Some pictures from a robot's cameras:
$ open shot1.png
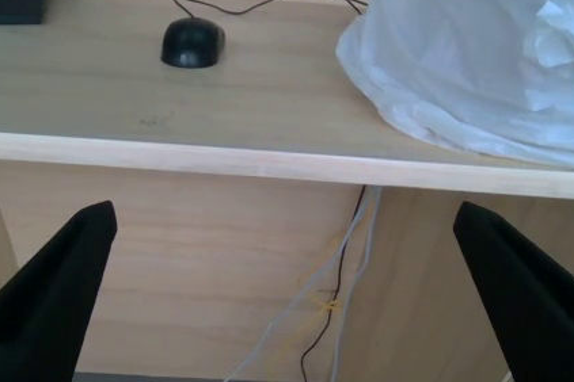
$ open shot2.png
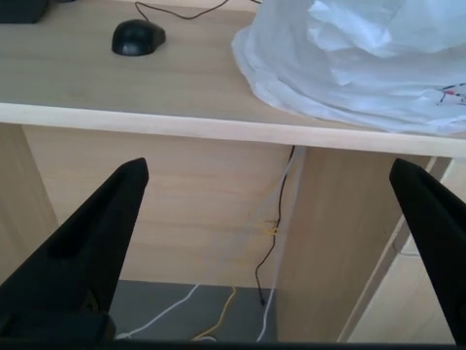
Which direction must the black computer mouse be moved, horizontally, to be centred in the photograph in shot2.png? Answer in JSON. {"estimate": "right"}
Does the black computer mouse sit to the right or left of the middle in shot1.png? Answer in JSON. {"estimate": "left"}
